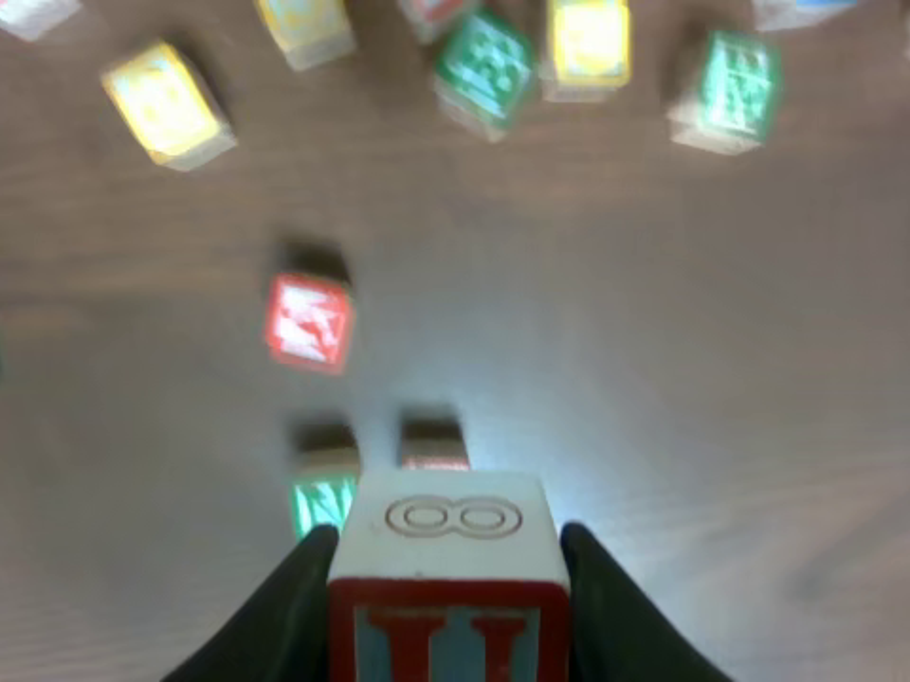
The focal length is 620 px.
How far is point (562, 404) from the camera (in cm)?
29.8
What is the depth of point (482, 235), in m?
0.281
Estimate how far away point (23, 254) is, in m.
0.273
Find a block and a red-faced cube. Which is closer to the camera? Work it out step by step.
Block: pixel (446, 578), depth ≈ 7.2 cm
Red-faced cube: pixel (308, 334), depth ≈ 25.5 cm
Compare the depths: 7.2 < 25.5
Answer: block
